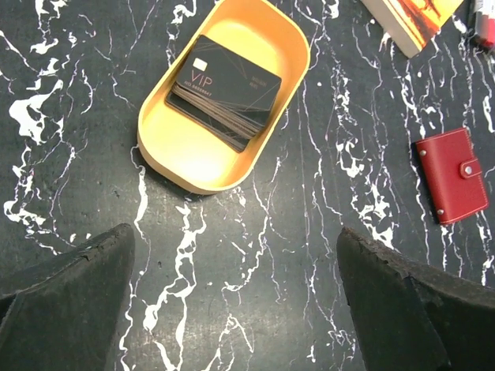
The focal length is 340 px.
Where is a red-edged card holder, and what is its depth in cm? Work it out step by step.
Pixel: (451, 169)
Opposite edges: (441, 134), (466, 216)
Apparent size = √((466 − 441)² + (216 − 134)²) = 86 px
True size ≈ 10.3 cm
Depth = focal length × true size ÷ apparent size = 340 × 10.3 ÷ 86 = 40.7 cm
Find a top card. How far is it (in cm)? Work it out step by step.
Pixel: (219, 75)
Opposite edges: (187, 58), (272, 104)
Apparent size = √((272 − 187)² + (104 − 58)²) = 97 px
True size ≈ 8.5 cm
Depth = focal length × true size ÷ apparent size = 340 × 8.5 ÷ 97 = 29.8 cm
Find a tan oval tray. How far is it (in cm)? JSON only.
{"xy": [245, 24], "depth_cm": 34.2}
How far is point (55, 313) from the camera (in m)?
0.085
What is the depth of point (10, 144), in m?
0.269
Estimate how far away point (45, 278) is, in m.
0.087
